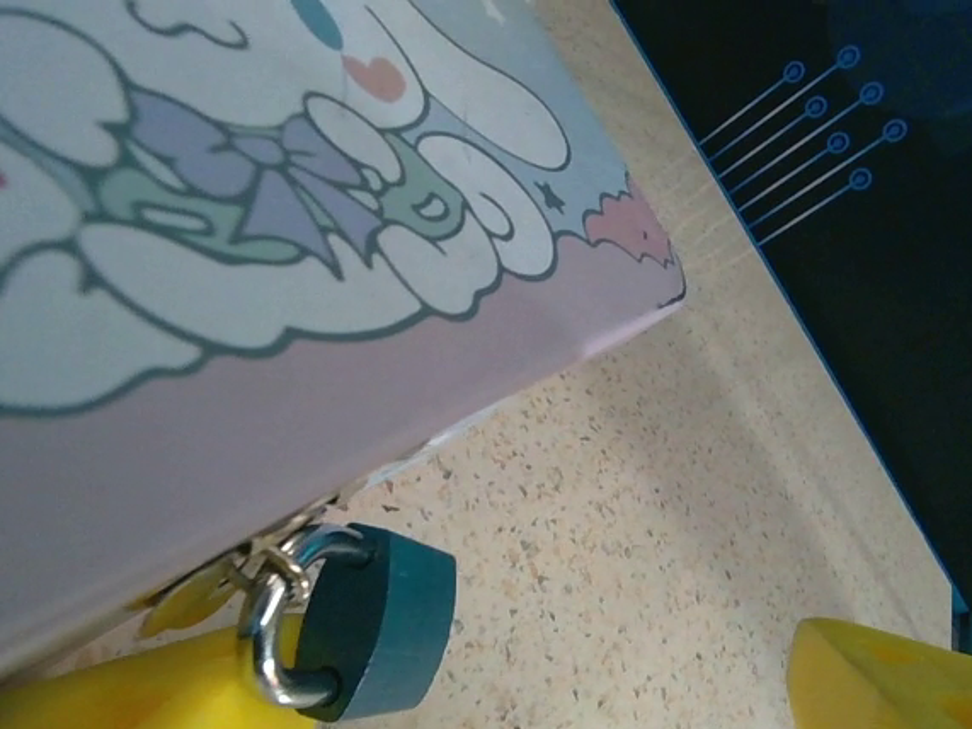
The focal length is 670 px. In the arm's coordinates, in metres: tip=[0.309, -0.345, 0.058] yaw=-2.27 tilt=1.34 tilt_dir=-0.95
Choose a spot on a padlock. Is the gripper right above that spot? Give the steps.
Padlock: pixel (378, 617)
Going straight down, the gripper lands at: (363, 724)
Gap right in the image ≈ -0.026 m (measured parallel to the ground, though from here the point appears right of the landing spot)
Gap up in the image ≈ -0.002 m
Image right, in the arm's axes = (cos(yaw), sin(yaw)) = (cos(-2.27), sin(-2.27)) = (-0.644, -0.765)
Image up, in the arm's axes = (-sin(yaw), cos(yaw)) = (0.765, -0.644)
Move = gap right * image right + gap up * image up = -0.026 * (-0.644, -0.765) + (-0.002) * (0.765, -0.644) = (0.015, 0.021) m
New position = tip + move = (0.309, -0.345) + (0.015, 0.021) = (0.324, -0.324) m
Distance to move = sqrt(0.015^2 + 0.021^2) = 0.026 m
Lined up (within 0.02 m)? 0.026 >= 0.02, so no
